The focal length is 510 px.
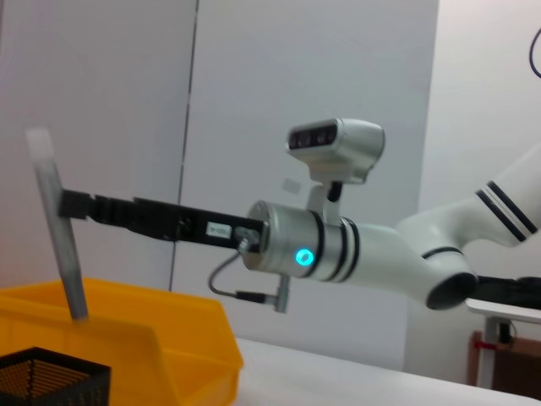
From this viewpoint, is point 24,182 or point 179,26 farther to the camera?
point 179,26

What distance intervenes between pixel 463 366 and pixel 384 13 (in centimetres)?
221.5

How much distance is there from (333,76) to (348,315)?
0.391 m

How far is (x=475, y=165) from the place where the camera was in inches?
100.80

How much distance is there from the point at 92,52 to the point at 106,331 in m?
0.386

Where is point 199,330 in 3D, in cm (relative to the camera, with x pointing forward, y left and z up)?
(55.5, 7.1, -13.4)

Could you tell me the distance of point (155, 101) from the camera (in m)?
0.814

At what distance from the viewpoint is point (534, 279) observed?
2093 mm

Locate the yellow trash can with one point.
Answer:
[161,337]

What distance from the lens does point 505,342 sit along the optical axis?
6.887 feet

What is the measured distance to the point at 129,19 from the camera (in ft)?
2.412

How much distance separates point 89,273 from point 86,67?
268 millimetres

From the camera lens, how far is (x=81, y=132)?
656mm

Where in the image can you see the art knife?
(57, 228)

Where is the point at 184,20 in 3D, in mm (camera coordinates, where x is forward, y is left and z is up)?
(884, 137, 315)

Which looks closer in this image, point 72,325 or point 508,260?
point 72,325

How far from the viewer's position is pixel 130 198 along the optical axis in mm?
771

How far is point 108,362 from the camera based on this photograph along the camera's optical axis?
44.3 cm

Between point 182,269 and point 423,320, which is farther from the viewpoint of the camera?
point 423,320
